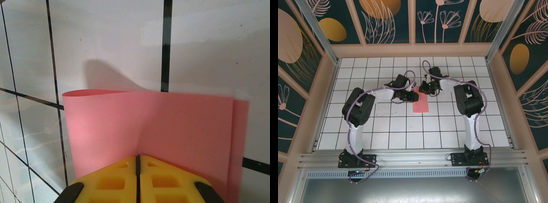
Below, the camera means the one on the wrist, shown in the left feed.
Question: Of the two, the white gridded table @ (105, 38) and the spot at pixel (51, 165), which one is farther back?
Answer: spot at pixel (51, 165)

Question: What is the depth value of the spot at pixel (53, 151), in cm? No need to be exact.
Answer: 17

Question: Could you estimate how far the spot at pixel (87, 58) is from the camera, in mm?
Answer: 107

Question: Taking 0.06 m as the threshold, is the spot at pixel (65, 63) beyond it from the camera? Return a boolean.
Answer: True

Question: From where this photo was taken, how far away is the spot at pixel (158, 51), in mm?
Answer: 76

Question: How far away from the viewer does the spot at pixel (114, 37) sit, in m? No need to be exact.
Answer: 0.09

